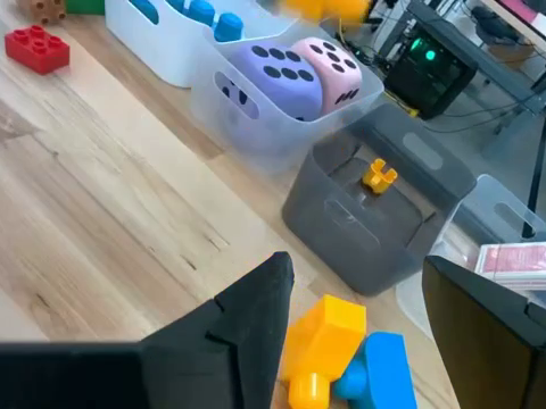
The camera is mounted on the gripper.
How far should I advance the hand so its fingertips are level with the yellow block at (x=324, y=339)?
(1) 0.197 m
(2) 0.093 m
2
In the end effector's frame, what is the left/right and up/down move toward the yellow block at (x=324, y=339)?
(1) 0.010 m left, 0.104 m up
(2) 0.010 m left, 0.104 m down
2
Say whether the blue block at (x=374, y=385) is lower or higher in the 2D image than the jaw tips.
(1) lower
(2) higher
1
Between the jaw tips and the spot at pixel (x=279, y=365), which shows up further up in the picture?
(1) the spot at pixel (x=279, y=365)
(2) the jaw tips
2
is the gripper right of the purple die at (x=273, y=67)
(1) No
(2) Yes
2
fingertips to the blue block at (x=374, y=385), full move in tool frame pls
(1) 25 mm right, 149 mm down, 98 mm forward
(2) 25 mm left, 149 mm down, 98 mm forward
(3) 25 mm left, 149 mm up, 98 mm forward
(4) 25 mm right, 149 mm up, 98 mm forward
1
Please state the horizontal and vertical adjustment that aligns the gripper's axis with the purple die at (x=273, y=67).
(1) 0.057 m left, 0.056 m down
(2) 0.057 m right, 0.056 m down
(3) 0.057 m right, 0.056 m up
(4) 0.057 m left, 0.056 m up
4
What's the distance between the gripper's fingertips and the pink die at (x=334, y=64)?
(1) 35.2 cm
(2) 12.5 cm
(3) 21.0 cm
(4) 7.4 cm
1
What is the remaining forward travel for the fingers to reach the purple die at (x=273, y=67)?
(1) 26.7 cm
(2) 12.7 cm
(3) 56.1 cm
1
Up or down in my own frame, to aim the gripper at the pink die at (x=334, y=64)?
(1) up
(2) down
1
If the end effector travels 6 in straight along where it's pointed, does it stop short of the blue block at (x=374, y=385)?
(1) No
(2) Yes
1
